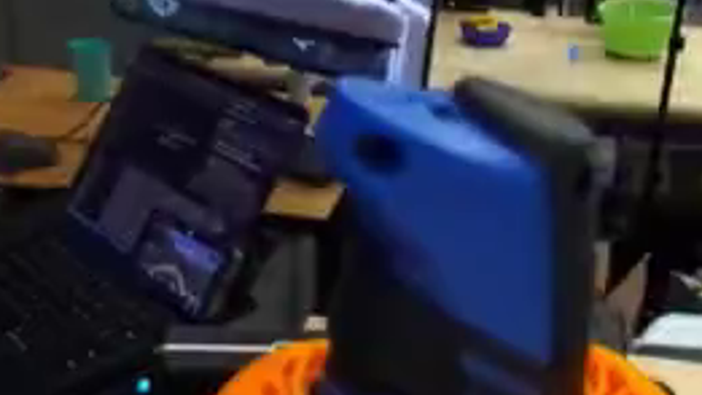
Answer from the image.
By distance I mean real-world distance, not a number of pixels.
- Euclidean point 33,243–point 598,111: 4.6 ft
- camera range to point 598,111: 6.9 ft
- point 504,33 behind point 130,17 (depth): 2.6 ft
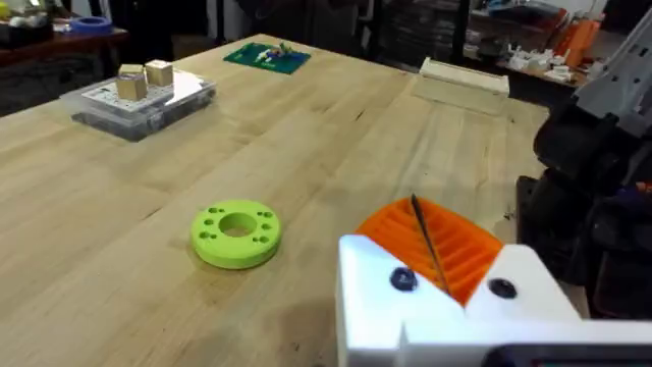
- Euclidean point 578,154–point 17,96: 9.1 ft
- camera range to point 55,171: 1.4 ft
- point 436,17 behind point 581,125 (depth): 4.5 ft
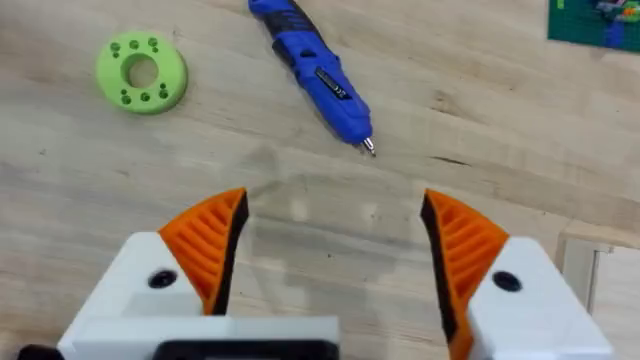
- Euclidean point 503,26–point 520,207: 0.8 ft
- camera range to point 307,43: 1.3 ft
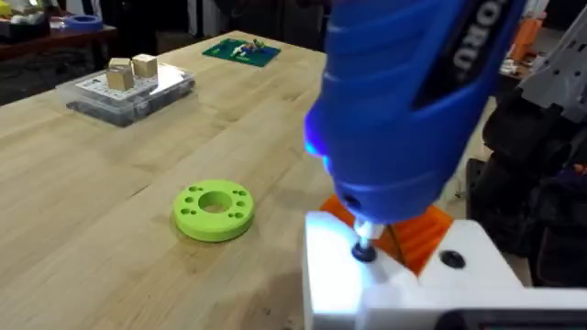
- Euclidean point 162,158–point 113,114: 0.4 ft
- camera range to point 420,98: 0.3 ft
